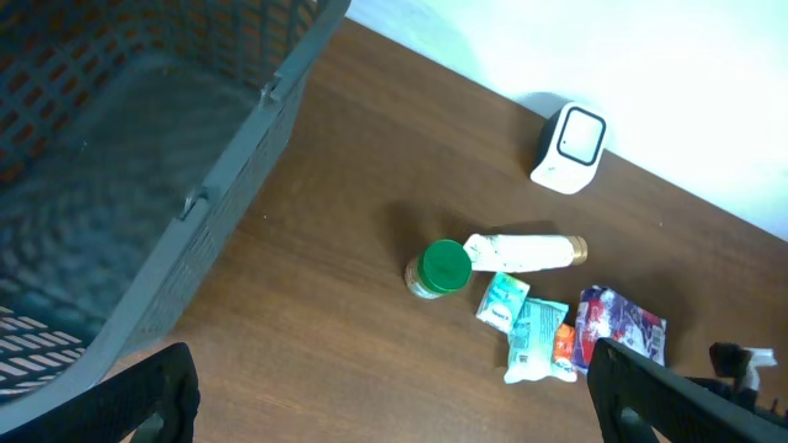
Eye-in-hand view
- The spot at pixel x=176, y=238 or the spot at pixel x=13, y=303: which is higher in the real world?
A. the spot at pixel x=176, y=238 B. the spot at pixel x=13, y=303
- A
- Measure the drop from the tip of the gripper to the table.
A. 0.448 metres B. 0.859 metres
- A
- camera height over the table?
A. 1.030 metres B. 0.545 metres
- B
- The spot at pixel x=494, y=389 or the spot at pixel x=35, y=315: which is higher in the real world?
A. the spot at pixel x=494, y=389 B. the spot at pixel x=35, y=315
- B
